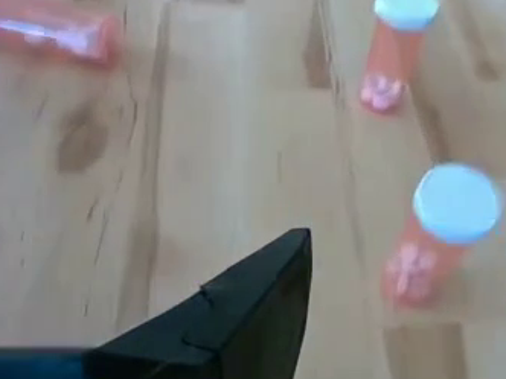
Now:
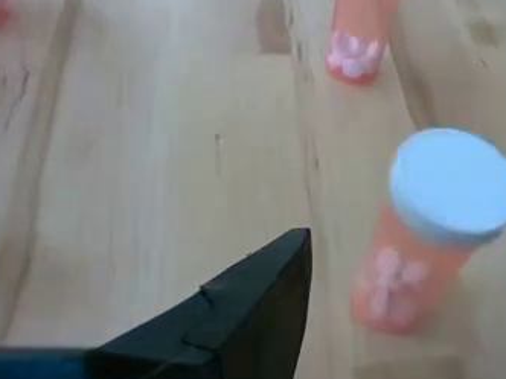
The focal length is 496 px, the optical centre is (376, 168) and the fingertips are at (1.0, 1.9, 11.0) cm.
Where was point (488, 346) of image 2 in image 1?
[481, 315]
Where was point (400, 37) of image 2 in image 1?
[417, 77]
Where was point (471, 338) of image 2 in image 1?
[469, 309]
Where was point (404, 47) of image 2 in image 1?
[421, 85]
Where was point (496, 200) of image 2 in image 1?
[483, 212]
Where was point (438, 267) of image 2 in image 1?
[444, 257]
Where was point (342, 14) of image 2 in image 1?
[374, 62]
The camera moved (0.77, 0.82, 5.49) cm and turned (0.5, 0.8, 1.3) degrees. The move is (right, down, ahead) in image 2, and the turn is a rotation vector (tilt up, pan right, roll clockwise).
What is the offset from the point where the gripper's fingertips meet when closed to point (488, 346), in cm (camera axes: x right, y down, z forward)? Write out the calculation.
Same point in image 1: (481, 315)
Lens distortion: small
Corrected for the turn = (481, 315) rotated by (-0.5, -0.8, -1.3) degrees = (477, 317)
Disparity in y = 317 − 346 = -29 px
Pixels from centre = 317 − 168 = 149 px
Depth = (focal length × move down − pixels from centre × move ahead) ÷ disparity = (496 × 0.82 − 149 × 5.49) ÷ (-29) = (406.72 − 818.01) ÷ (-29) = -411.29 ÷ (-29) = 14.2 cm
Right of the camera = (x − centre x) × depth ÷ focal length = (488 − 376) × 14.2 ÷ 496 = 3.2 cm
Down from the camera = (y − centre y) × depth ÷ focal length = (346 − 168) × 14.2 ÷ 496 = 5.1 cm
From the fingertips = (right, down, depth) − fingertips = (3.2, 5.1, 14.2) − (1.0, 1.9, 11.0) = (2.2, 3.2, 3.2) cm
Between the fingers? no
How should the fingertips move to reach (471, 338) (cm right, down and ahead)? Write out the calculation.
Same point in image 1: (469, 309)
Lens distortion: small
Corrected for the turn = (469, 309) rotated by (-0.5, -0.8, -1.3) degrees = (465, 311)
Disparity in y = 311 − 338 = -27 px
Pixels from centre = 311 − 168 = 143 px
Depth = (focal length × move down − pixels from centre × move ahead) ÷ disparity = (496 × 0.82 − 143 × 5.49) ÷ (-27) = (406.72 − 785.07) ÷ (-27) = -378.35 ÷ (-27) = 14.0 cm
Right of the camera = (x − centre x) × depth ÷ focal length = (471 − 376) × 14.0 ÷ 496 = 2.7 cm
Down from the camera = (y − centre y) × depth ÷ focal length = (338 − 168) × 14.0 ÷ 496 = 4.8 cm
From the fingertips = (right, down, depth) − fingertips = (2.7, 4.8, 14.0) − (1.0, 1.9, 11.0) = (1.7, 2.9, 3.0) cm
Between the fingers? no
